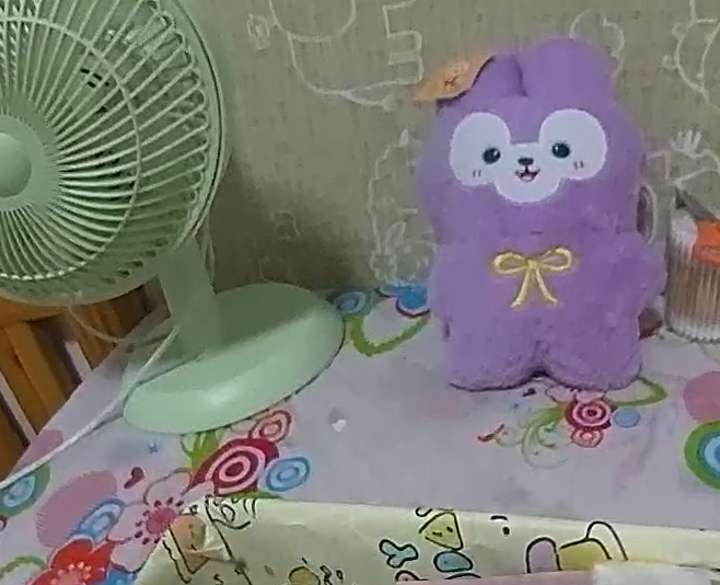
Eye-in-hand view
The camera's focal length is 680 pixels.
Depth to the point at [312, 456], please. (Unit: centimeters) approx. 37.7 centimeters
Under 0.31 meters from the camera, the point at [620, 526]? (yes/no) yes
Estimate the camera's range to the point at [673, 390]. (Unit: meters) approx. 0.359 meters
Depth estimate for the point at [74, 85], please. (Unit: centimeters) approx. 29.2 centimeters
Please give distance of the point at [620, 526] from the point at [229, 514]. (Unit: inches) approx. 4.8 inches
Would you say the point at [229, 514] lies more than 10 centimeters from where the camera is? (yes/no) yes
